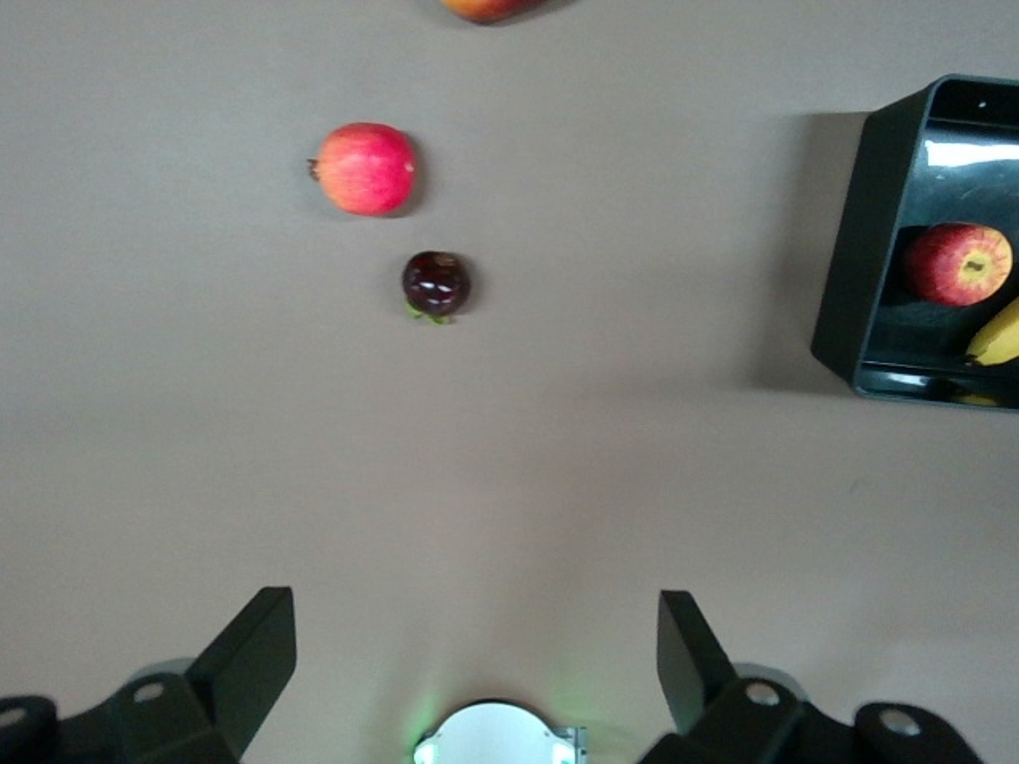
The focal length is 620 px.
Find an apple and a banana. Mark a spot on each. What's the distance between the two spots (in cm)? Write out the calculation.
Apple: at (957, 263), depth ~ 50.5 cm
Banana: at (995, 343), depth ~ 55.4 cm
Gap in the image plane ~ 9.3 cm
Depth gap = 55.4 - 50.5 = 4.9 cm
Distance = sqrt(gap in the image plane**2 + depth gap**2) = sqrt(9.3**2 + 4.9**2) = 10.5 cm
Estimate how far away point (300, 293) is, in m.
0.589
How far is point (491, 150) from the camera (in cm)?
54.7
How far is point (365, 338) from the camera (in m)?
0.600
